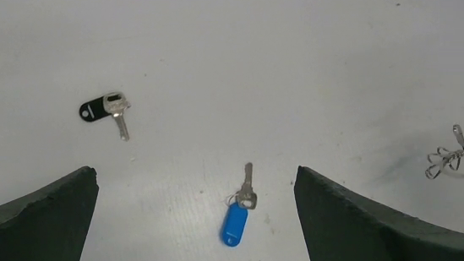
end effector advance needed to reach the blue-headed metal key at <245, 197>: 4.0 in.
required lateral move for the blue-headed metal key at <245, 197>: Right.
